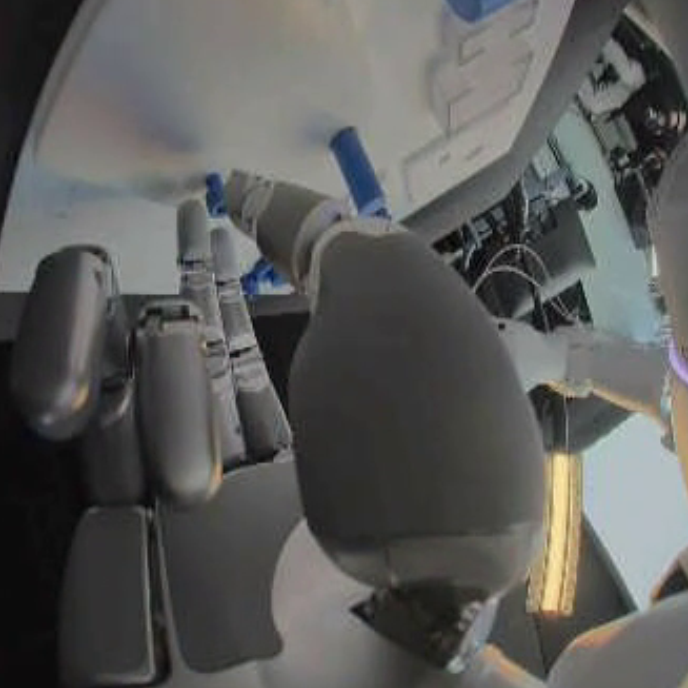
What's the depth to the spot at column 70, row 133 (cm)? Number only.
5.2
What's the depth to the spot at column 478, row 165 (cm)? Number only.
31.9
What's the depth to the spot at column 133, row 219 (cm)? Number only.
12.3
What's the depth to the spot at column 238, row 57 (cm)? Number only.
7.1
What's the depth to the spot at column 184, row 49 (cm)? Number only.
5.7
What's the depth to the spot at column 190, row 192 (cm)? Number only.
11.6
